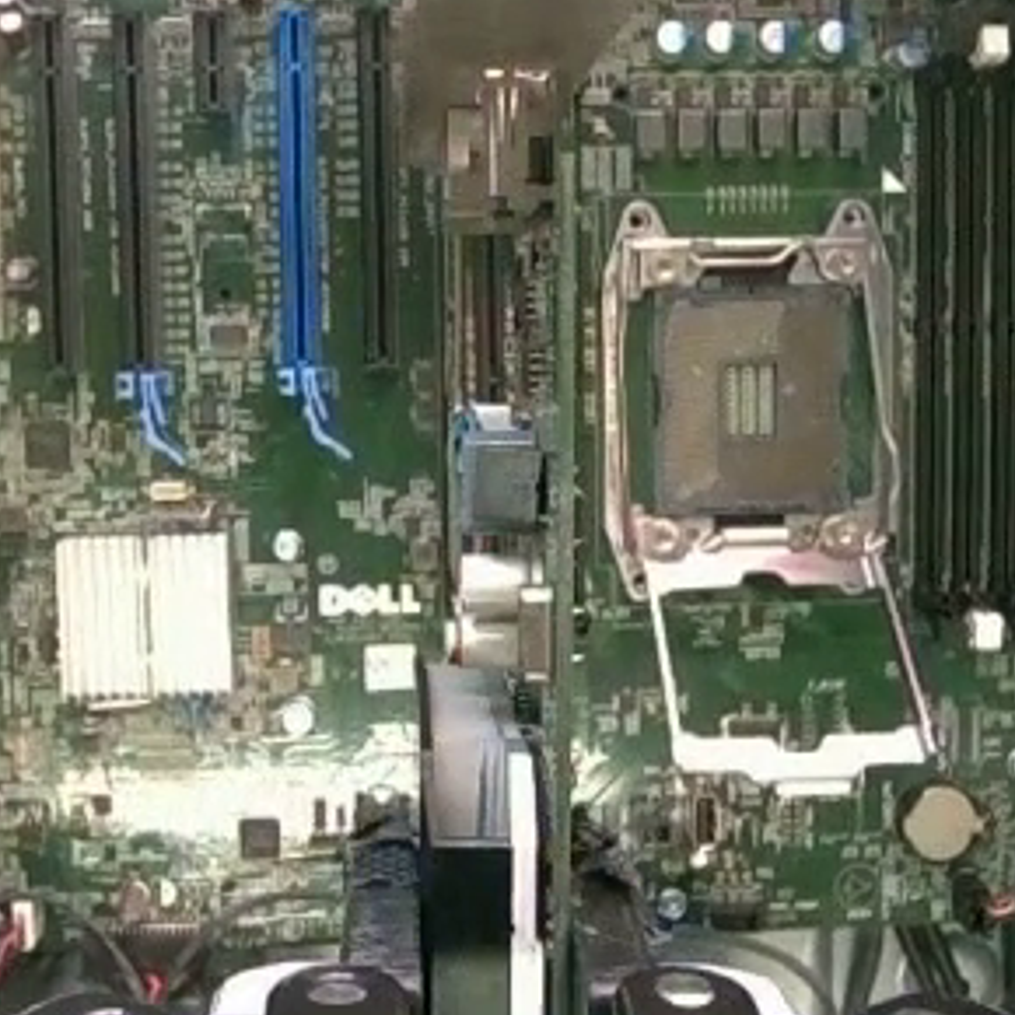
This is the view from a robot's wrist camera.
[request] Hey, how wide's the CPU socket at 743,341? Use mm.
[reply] Around 76 mm.
